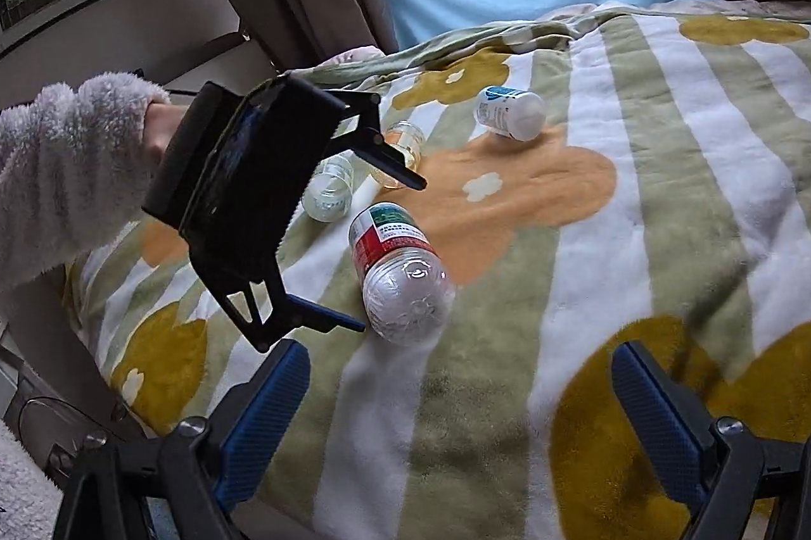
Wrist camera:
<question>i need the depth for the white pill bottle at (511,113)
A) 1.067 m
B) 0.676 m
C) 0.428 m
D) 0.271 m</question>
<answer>C</answer>
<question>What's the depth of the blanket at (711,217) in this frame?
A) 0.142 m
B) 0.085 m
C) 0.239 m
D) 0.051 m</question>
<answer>C</answer>
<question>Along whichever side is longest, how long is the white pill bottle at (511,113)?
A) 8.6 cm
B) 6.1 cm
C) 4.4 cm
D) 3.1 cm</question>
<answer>A</answer>
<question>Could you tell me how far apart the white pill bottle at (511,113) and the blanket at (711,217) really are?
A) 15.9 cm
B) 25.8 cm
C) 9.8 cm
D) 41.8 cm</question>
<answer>B</answer>
